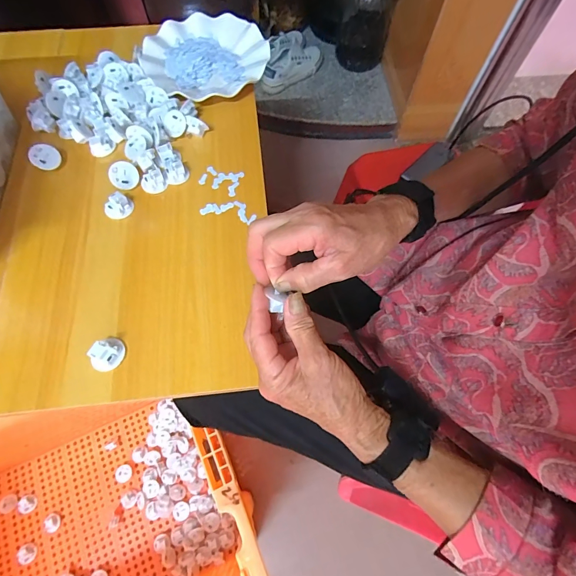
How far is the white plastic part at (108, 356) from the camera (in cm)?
34.4
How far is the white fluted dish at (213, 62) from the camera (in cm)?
52.0
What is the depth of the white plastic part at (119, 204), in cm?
41.8
